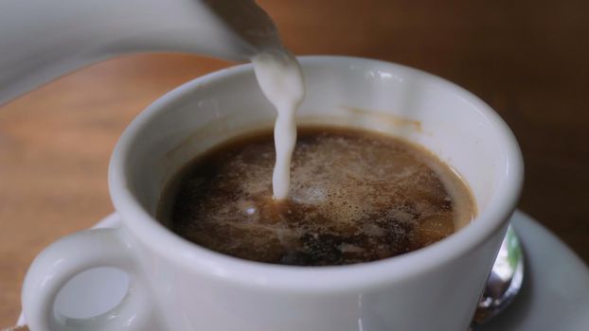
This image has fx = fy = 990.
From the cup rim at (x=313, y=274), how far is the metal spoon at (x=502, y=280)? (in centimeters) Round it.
Just about 9 cm.
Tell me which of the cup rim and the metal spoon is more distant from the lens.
Probably the metal spoon.
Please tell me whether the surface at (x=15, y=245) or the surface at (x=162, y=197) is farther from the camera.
The surface at (x=15, y=245) is the more distant one.
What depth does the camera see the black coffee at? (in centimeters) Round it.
That's 23 cm.
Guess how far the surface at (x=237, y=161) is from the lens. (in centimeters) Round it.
Roughly 25 cm.
